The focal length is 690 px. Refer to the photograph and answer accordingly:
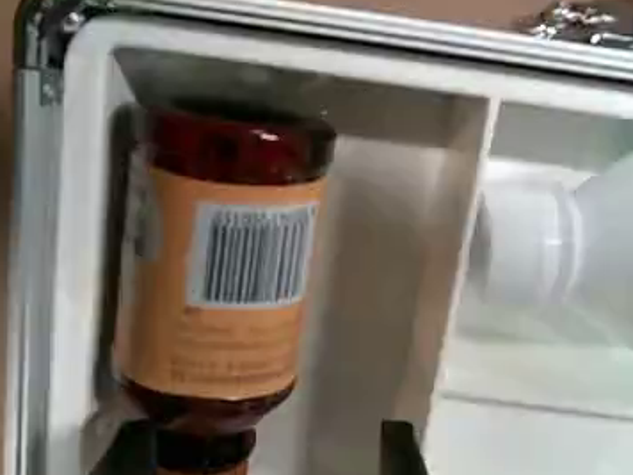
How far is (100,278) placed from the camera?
0.482ft

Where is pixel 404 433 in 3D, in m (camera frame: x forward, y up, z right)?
(0.139, -0.039, 0.018)

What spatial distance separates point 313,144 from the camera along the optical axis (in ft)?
0.453

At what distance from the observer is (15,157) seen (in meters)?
0.136

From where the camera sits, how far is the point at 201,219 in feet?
0.438

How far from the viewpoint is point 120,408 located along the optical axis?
0.165 m

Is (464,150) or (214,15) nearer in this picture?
(214,15)

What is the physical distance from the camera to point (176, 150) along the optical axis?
131mm

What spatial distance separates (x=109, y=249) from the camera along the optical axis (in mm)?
150

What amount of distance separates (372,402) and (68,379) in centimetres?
7.9

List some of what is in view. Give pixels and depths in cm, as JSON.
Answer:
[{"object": "amber iodophor bottle", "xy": [219, 281], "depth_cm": 13.8}, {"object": "aluminium medical kit", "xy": [450, 326], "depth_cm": 15.2}]

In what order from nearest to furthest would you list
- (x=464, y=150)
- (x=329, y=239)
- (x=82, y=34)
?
(x=82, y=34)
(x=464, y=150)
(x=329, y=239)

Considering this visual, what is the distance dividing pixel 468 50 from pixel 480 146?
0.067 ft

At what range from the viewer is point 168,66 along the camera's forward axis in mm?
143

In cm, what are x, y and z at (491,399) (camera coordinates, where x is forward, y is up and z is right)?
(17.9, -4.2, 4.5)

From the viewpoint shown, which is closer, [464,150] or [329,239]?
[464,150]

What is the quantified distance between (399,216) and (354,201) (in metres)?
0.012

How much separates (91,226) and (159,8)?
0.150ft
